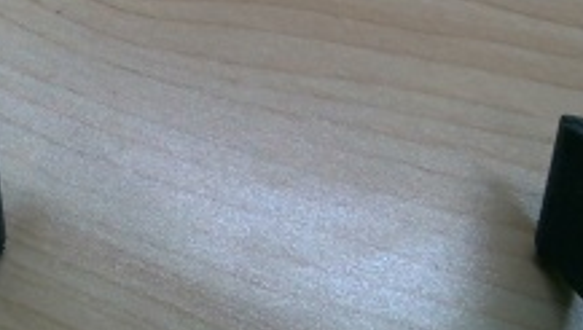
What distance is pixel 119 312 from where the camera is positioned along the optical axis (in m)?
0.096

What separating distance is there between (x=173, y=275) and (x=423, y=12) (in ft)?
0.242

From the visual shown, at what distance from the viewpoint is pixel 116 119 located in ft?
0.352

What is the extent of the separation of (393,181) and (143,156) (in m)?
0.046

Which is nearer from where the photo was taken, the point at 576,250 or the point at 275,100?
the point at 576,250

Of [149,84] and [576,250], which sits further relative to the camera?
[149,84]

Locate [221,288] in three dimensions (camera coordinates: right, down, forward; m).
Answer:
(-0.012, 0.020, 0.100)

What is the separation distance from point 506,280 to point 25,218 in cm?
8.3

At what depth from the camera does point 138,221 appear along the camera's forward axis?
10.1 cm

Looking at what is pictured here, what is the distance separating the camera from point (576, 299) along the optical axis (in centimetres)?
10.7

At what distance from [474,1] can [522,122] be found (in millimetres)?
28

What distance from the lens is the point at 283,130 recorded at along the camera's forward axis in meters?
0.111

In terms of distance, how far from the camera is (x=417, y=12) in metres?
0.124

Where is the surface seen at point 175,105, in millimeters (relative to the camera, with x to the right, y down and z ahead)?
(-22, -11, 110)

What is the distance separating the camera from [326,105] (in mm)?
114

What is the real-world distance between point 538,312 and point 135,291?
0.067m

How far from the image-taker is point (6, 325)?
93 millimetres

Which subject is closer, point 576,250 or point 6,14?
point 576,250

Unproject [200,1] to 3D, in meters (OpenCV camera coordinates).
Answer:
(-0.019, -0.034, 0.118)

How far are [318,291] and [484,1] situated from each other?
7.1cm

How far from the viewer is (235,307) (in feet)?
0.325
